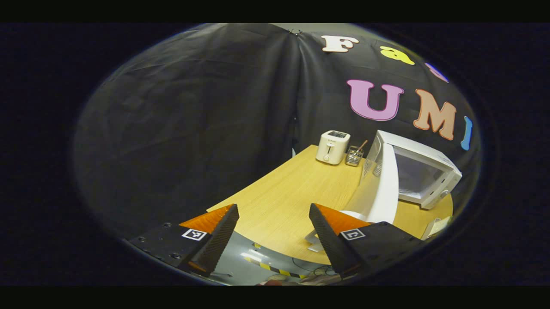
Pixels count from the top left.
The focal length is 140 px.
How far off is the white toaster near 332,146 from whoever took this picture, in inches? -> Approximately 22.8 in.
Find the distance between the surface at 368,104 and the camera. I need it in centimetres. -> Approximately 57.7 cm.
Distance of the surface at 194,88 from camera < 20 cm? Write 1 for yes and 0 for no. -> 0
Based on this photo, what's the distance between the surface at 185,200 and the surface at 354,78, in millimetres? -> Approximately 1166 mm.
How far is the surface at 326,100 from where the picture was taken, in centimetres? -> Approximately 72.6 cm.
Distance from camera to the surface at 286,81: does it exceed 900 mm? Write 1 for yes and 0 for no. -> 0
